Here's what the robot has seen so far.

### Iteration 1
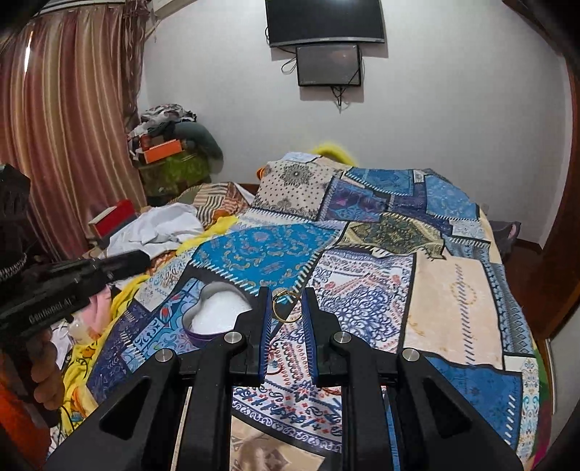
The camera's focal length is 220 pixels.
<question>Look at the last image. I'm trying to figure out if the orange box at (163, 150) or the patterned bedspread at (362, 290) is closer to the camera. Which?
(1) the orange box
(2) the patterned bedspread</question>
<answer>2</answer>
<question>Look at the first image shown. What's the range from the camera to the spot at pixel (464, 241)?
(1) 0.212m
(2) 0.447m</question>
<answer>2</answer>

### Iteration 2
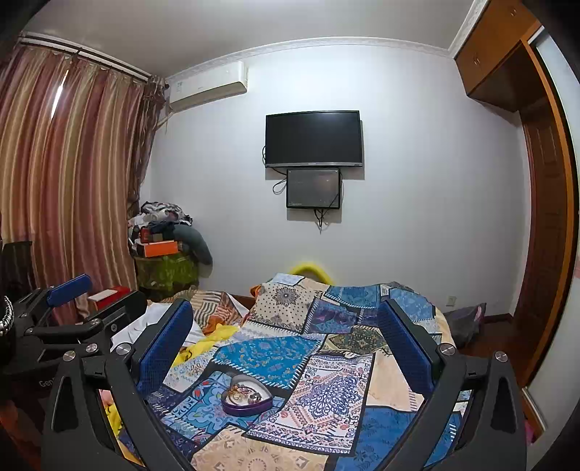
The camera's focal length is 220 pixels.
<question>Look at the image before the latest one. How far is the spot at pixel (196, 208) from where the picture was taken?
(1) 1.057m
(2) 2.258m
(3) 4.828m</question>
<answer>1</answer>
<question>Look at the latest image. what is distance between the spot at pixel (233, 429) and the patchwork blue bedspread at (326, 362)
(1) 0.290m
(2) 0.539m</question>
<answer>1</answer>
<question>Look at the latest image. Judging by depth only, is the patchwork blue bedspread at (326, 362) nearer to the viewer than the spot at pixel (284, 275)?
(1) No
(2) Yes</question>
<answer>2</answer>
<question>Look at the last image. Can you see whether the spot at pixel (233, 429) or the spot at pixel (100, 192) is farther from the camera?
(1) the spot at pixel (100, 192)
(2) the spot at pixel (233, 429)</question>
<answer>1</answer>
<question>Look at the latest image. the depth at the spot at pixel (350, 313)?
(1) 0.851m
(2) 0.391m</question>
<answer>1</answer>
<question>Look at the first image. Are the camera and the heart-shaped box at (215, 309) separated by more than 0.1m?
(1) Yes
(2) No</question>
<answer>1</answer>
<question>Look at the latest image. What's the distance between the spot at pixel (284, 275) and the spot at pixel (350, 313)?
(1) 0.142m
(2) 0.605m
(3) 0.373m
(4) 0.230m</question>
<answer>3</answer>
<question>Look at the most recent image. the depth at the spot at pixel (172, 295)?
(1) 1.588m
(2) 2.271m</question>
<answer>1</answer>
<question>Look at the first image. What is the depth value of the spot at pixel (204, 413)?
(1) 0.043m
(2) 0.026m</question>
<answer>1</answer>
